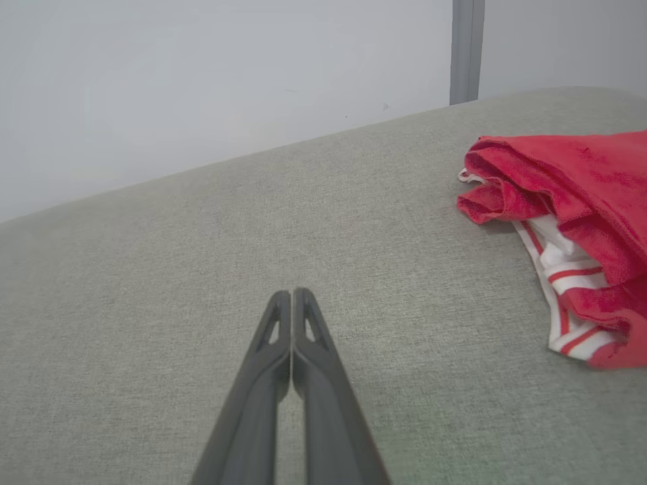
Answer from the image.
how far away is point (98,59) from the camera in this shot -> 18.4 inches
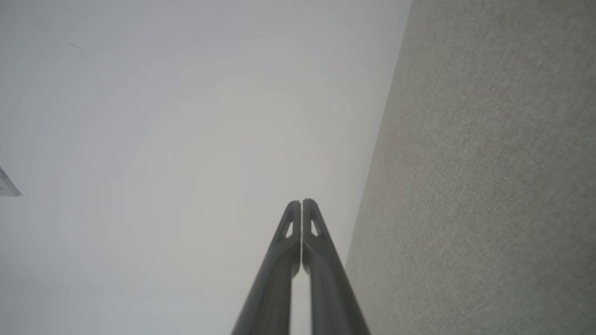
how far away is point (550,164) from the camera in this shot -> 4.6 inches
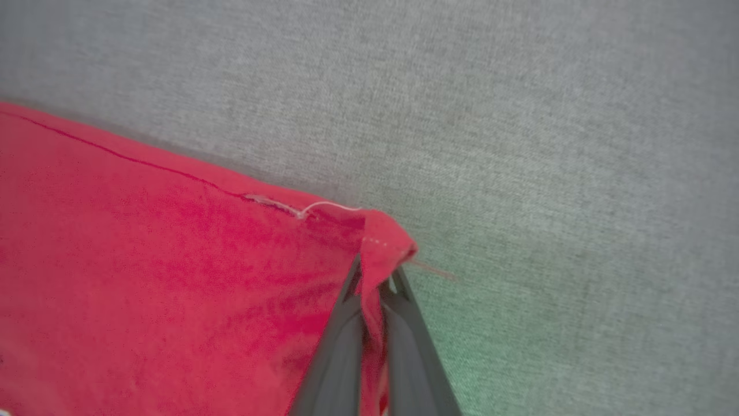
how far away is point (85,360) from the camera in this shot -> 4.1 inches
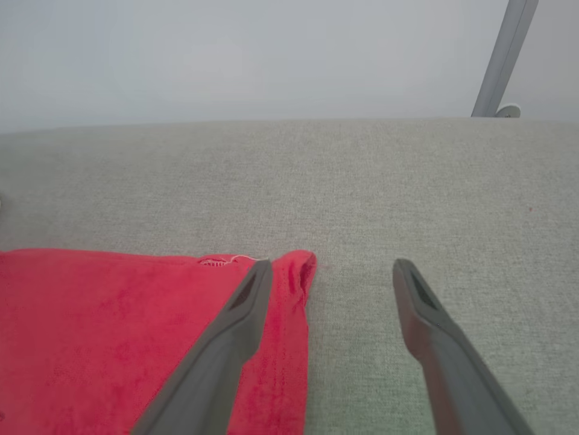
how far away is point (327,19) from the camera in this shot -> 16.1 inches
